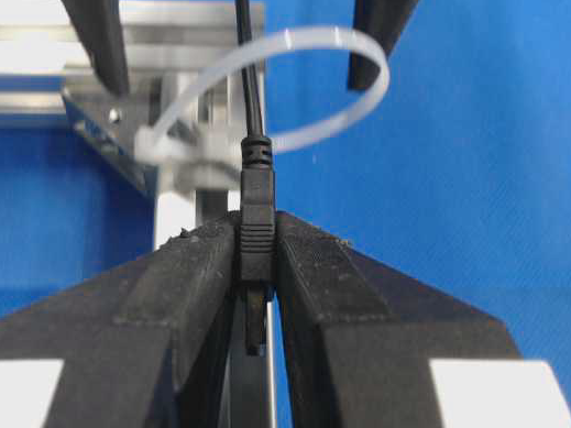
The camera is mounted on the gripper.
In terms of distance to the camera, between the surface at (562, 2) and the surface at (287, 164) the larger belongs to the surface at (562, 2).
From the camera's viewpoint, the farther of the surface at (259, 263) and the surface at (369, 331) is the surface at (259, 263).
Straight-line distance, the surface at (24, 188) to the surface at (538, 237): 158 millimetres.
The surface at (24, 188) has a depth from the camera of 209 millimetres.
The surface at (42, 242) sits 200 millimetres from the camera.
Seen from the camera, the surface at (538, 237) lies at a depth of 219 millimetres.
